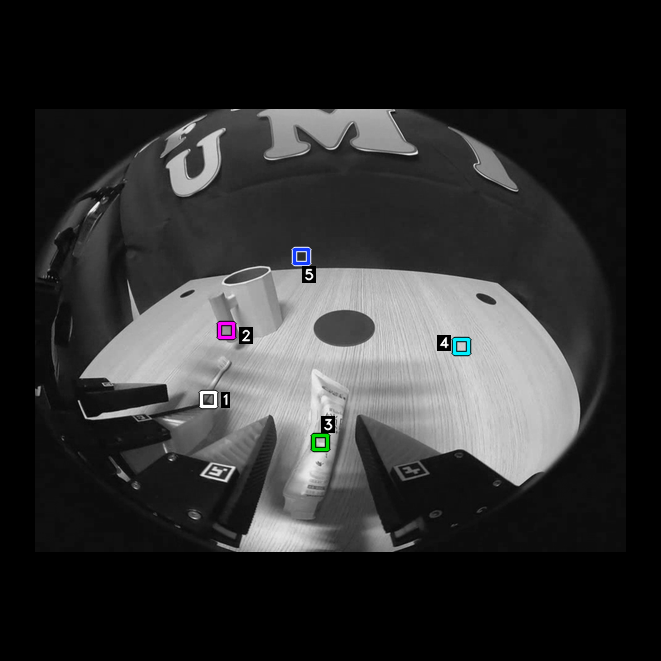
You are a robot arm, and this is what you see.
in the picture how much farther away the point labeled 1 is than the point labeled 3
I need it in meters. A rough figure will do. 0.06 m.
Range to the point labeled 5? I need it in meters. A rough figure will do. 0.51 m.
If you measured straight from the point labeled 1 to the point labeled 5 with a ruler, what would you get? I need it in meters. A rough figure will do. 0.46 m.
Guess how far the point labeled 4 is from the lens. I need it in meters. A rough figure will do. 0.24 m.
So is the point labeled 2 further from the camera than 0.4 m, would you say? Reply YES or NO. NO.
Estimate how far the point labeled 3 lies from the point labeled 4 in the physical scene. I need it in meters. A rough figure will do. 0.23 m.
